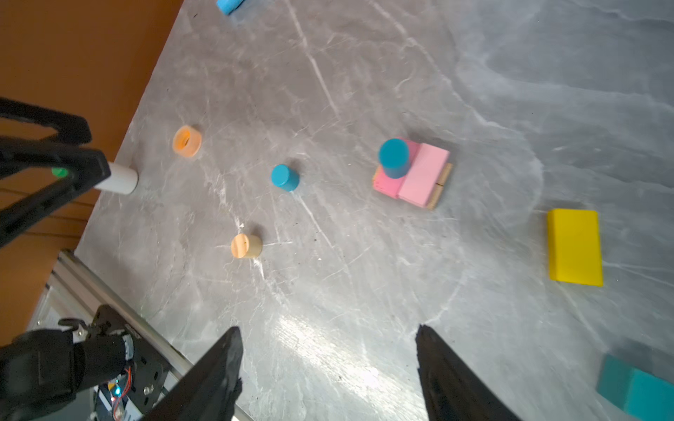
Point <187, 81> is at a depth of 48.2 cm.
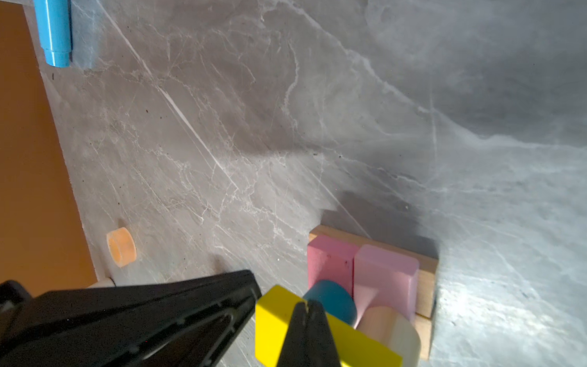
Point <561, 93> is at a depth of 9.4 cm.
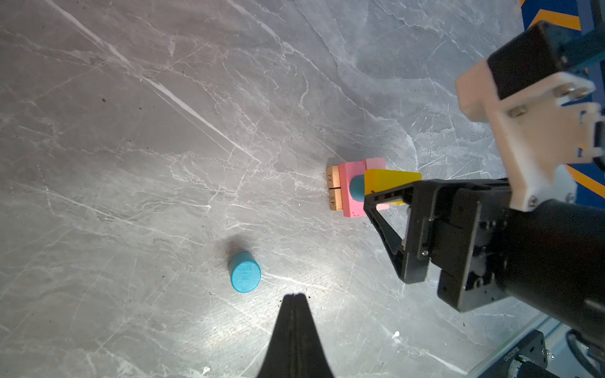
Point <538, 250> is at a depth of 10.6 cm.
